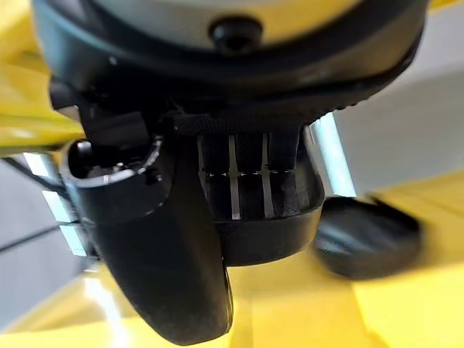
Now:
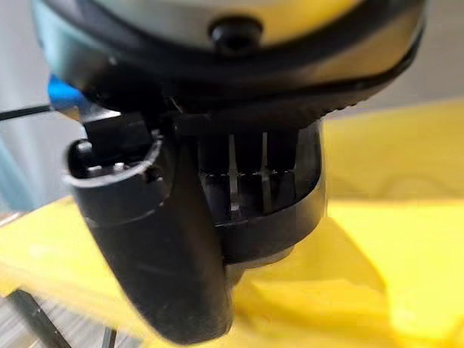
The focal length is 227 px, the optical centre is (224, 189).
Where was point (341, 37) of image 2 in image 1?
on the gripper
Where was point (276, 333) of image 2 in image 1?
out of view
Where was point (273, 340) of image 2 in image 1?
out of view
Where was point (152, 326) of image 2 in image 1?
on the gripper
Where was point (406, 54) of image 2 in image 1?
on the gripper
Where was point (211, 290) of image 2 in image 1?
on the gripper
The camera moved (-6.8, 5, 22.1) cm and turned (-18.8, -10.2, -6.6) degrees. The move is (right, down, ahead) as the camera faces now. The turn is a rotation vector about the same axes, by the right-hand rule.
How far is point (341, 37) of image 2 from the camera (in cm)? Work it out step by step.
Same point in image 1: it moves with the camera, so can't triangulate
Estimated depth ≈ 4.4 cm
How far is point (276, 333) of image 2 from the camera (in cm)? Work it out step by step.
Same point in image 1: out of view, so can't triangulate
Estimated depth ≈ 8.8 cm
